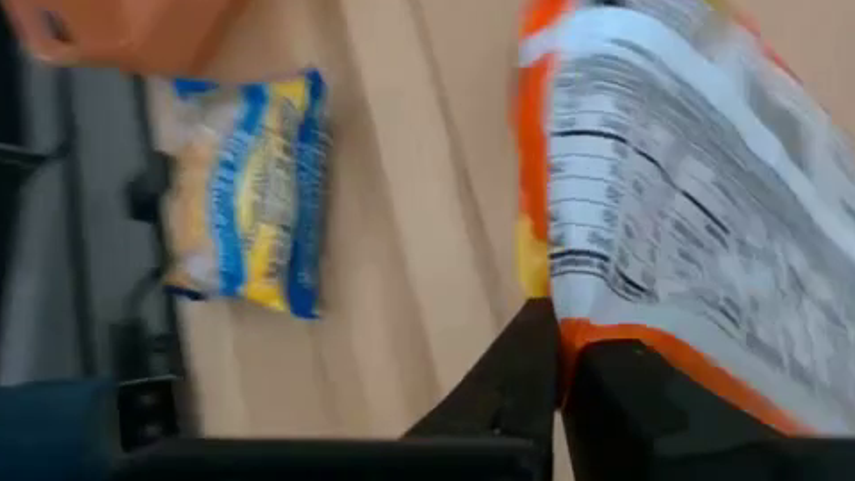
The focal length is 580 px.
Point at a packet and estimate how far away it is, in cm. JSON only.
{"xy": [246, 198], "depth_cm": 31.7}
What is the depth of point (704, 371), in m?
0.105
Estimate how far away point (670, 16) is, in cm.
11.6
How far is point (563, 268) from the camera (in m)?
0.096
